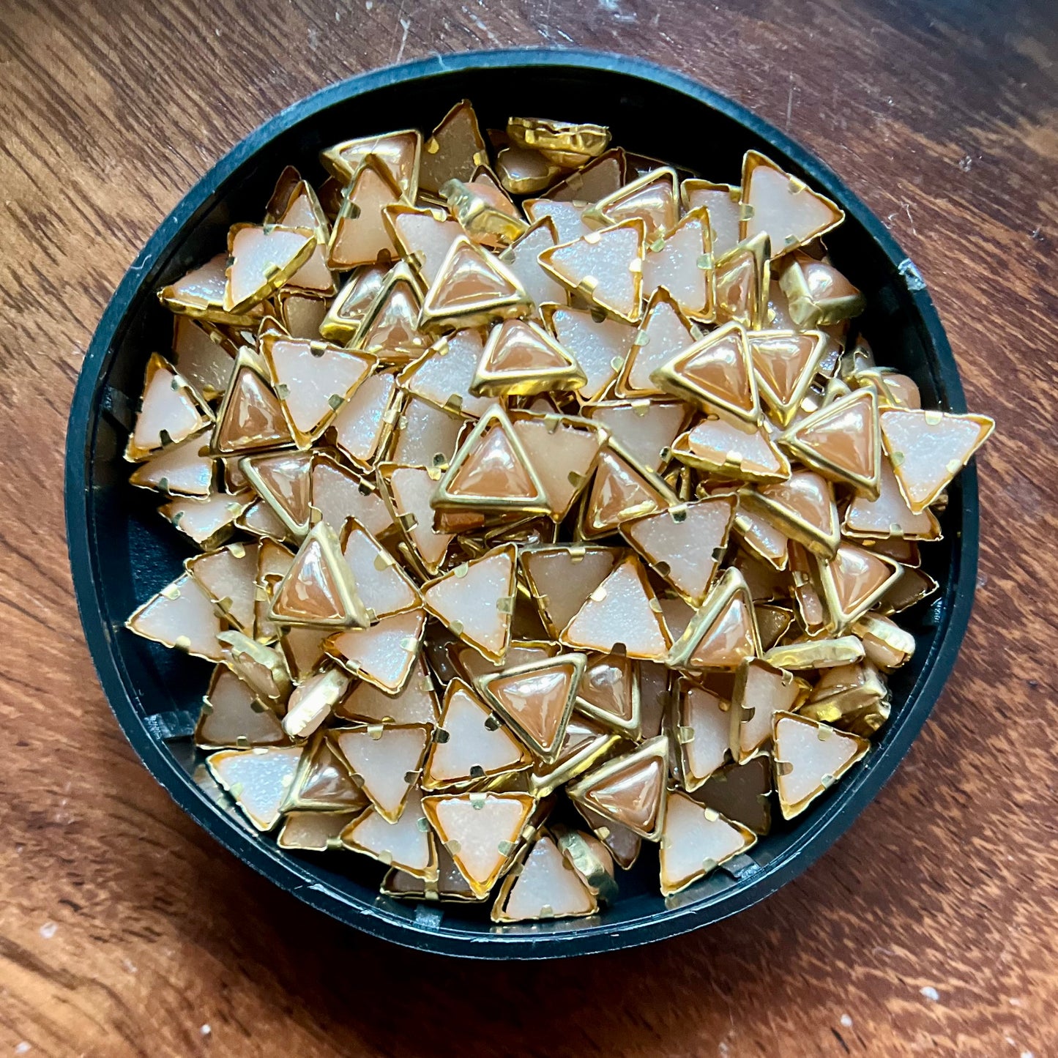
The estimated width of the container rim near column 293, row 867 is 7.5 cm.
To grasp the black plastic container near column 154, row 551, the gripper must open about 7.6 cm.
